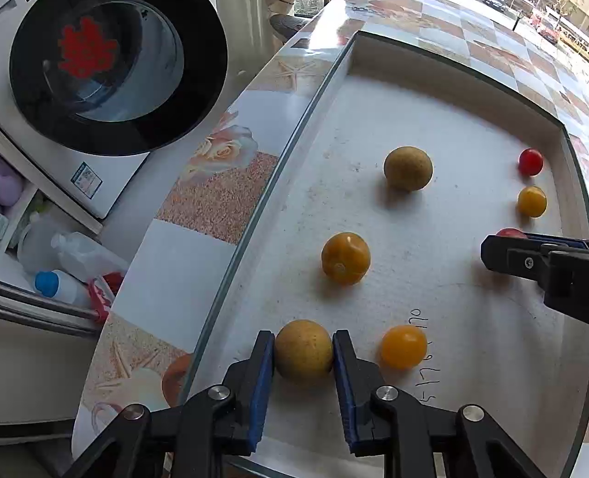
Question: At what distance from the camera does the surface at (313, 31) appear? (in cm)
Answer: I'd say 25.4 cm.

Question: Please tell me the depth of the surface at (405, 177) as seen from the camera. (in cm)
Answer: Its depth is about 14.2 cm.

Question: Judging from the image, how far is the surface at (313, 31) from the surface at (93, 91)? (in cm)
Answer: Around 62.9 cm.

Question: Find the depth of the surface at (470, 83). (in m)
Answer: About 0.183 m.

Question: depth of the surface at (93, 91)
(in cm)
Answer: Depth: 53.0 cm.

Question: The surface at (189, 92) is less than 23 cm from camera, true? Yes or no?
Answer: No

